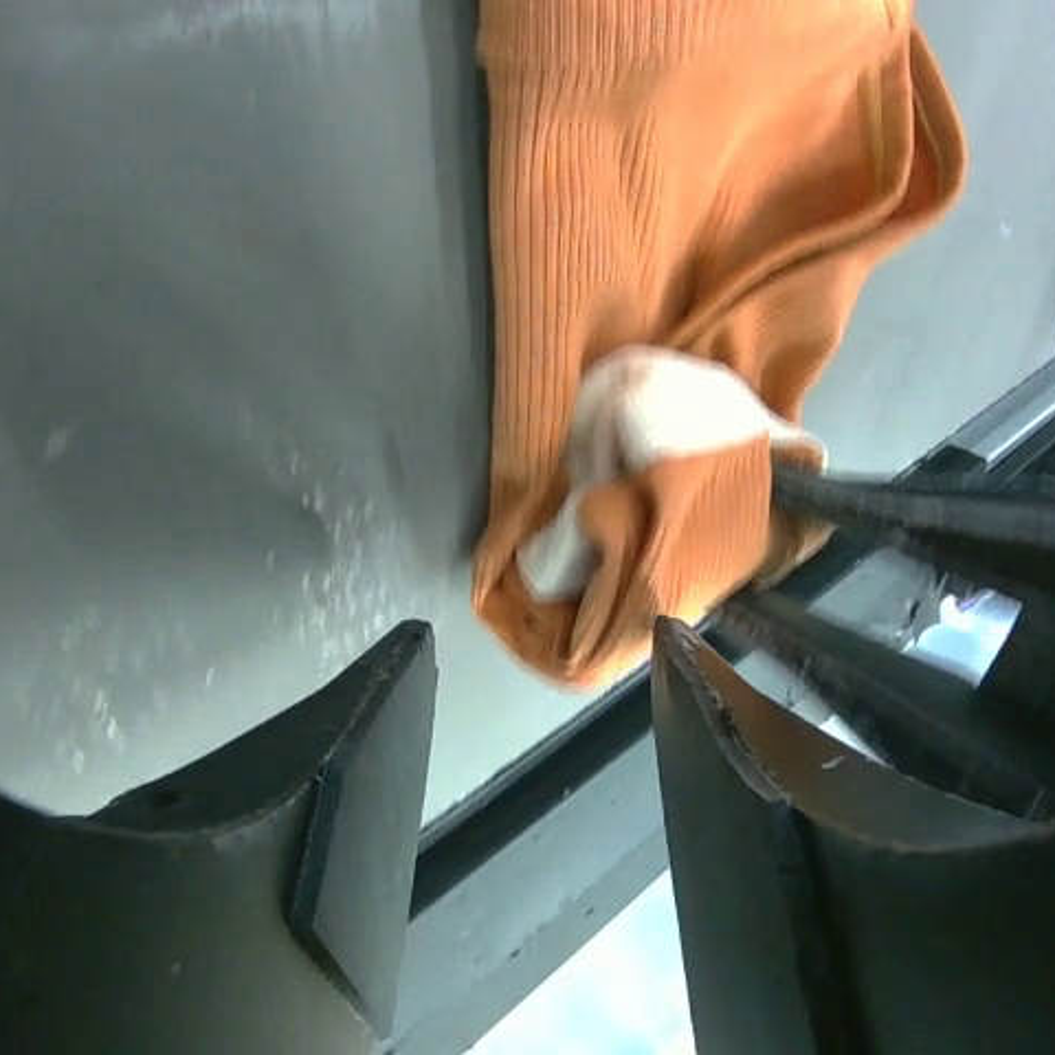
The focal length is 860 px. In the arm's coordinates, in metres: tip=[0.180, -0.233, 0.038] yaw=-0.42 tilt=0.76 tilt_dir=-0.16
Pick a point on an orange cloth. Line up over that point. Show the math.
Orange cloth: at (711, 165)
Going straight down, the gripper lands at: (459, 573)
Offset right in the image: about 0.052 m
Offset up in the image: about 0.065 m
Image right, in the arm's axes = (cos(yaw), sin(yaw)) = (cos(-0.42), sin(-0.42)) = (0.913, -0.408)
Image up, in the arm's axes = (-sin(yaw), cos(yaw)) = (0.408, 0.913)
Move = offset right * image right + offset up * image up = 0.052 * (0.913, -0.408) + 0.065 * (0.408, 0.913) = (0.074, 0.038) m
New position = tip + move = (0.180, -0.233) + (0.074, 0.038) = (0.254, -0.195) m
Length of the move = sqrt(0.074^2 + 0.038^2) = 0.083 m
Lined up already (within 0.02 m)? 0.083 >= 0.02, so no
